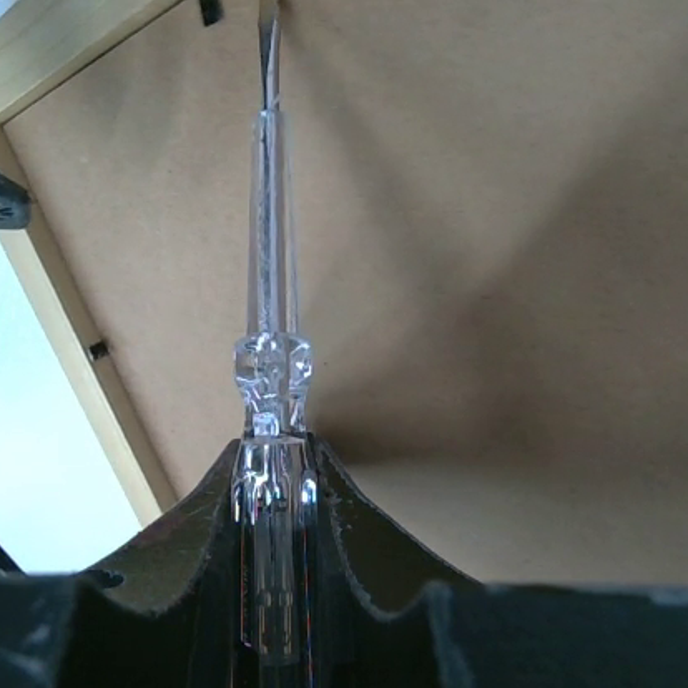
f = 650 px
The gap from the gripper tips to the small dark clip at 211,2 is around 0.092 m.
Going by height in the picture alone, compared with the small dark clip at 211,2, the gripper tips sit lower.
